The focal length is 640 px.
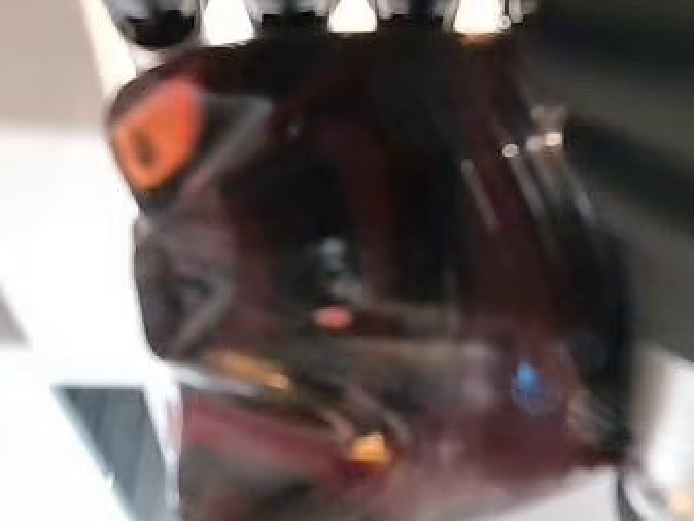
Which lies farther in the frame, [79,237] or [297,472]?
[79,237]

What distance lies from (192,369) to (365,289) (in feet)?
0.089

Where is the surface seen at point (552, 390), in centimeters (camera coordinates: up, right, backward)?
(-1.8, 2.9, -8.9)

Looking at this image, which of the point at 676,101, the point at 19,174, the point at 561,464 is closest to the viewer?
the point at 676,101

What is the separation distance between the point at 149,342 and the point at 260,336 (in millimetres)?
18

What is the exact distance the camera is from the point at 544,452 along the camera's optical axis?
88 mm

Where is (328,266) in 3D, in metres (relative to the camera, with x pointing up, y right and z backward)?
(-0.001, -0.003, -0.094)

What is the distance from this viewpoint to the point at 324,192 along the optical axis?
0.095 meters

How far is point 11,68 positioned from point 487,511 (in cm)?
15.7

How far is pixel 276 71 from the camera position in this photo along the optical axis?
101 millimetres

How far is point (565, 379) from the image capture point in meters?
0.089

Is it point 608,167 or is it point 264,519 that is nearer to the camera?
point 608,167

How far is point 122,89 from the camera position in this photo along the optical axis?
10.5 centimetres

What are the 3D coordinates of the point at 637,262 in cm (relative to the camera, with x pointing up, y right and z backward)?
(0.0, 3.3, -7.3)

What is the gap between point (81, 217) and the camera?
0.686ft

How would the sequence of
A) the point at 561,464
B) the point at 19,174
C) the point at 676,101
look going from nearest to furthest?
the point at 676,101
the point at 561,464
the point at 19,174

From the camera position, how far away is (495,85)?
0.313ft

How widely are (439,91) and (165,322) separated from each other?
52 millimetres

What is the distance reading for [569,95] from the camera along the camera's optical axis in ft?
0.224

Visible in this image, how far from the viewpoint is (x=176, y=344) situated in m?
0.093

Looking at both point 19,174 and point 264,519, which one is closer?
point 264,519
